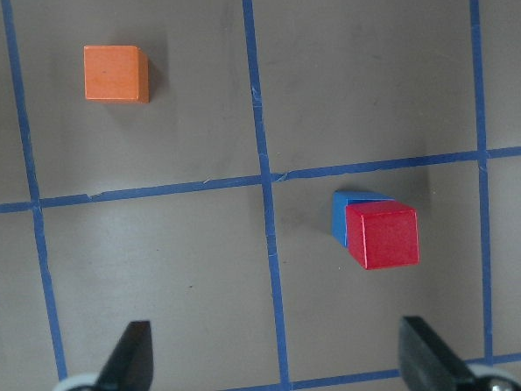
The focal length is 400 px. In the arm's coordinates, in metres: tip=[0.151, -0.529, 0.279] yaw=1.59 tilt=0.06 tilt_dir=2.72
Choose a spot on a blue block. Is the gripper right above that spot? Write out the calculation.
Blue block: pixel (342, 198)
Where the gripper would land: (248, 223)
Gap right in the image ~ 0.093 m
Gap up in the image ~ 0.029 m
Image right, in the arm's axes = (cos(yaw), sin(yaw)) = (cos(1.59), sin(1.59)) = (-0.019, 1.000)
Image up, in the arm's axes = (-sin(yaw), cos(yaw)) = (-1.000, -0.019)
Move = gap right * image right + gap up * image up = 0.093 * (-0.019, 1.000) + 0.029 * (-1.000, -0.019) = (-0.031, 0.092) m
New position = tip + move = (0.151, -0.529) + (-0.031, 0.092) = (0.120, -0.437) m
Distance to move = sqrt((-0.031)**2 + 0.092**2) = 0.097 m
Lined up (within 0.02 m)? 0.097 >= 0.02, so no
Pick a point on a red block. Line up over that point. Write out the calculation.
Red block: pixel (382, 226)
Where the gripper would land: (248, 223)
Gap right in the image ~ 0.110 m
Gap up in the image ~ 0.010 m
Image right, in the arm's axes = (cos(yaw), sin(yaw)) = (cos(1.59), sin(1.59)) = (-0.019, 1.000)
Image up, in the arm's axes = (-sin(yaw), cos(yaw)) = (-1.000, -0.019)
Move = gap right * image right + gap up * image up = 0.110 * (-0.019, 1.000) + 0.010 * (-1.000, -0.019) = (-0.012, 0.110) m
New position = tip + move = (0.151, -0.529) + (-0.012, 0.110) = (0.139, -0.419) m
Distance to move = sqrt((-0.012)**2 + 0.110**2) = 0.111 m
Lined up before moving (within 0.02 m)? 0.111 >= 0.02, so no
